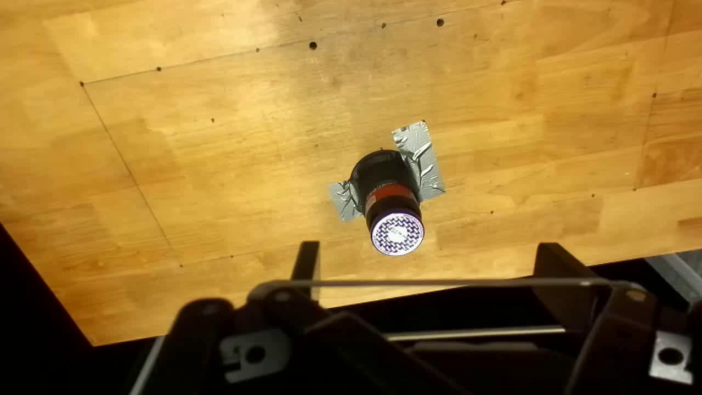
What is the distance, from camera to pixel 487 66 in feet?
1.72

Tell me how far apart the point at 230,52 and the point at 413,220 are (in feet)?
1.00

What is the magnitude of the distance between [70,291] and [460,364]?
0.81 metres

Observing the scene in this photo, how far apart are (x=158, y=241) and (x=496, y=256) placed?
0.56 m

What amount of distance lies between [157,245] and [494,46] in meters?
0.58

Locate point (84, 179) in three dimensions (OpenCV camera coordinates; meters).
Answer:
(-0.388, -0.031, 0.586)

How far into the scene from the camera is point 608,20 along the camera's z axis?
0.50 meters

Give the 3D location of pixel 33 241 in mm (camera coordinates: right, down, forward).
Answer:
(-505, 66, 639)

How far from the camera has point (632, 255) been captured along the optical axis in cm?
70.5

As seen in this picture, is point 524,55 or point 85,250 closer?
point 524,55

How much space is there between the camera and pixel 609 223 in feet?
2.19

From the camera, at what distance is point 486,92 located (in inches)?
21.37

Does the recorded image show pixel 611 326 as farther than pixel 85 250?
No

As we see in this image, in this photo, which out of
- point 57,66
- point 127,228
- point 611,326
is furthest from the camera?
point 127,228

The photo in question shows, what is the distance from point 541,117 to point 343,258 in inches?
14.63

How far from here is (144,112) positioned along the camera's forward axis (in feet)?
1.76

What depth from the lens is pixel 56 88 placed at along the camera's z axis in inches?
20.30

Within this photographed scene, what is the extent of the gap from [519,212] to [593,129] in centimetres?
16.0

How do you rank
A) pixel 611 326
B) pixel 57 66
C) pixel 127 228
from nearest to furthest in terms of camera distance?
pixel 611 326 → pixel 57 66 → pixel 127 228

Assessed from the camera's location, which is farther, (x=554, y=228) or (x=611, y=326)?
(x=554, y=228)

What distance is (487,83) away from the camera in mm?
536

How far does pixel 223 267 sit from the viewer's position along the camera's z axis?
2.232 feet

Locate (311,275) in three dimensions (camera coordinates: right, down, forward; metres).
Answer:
(-0.013, 0.024, 0.130)
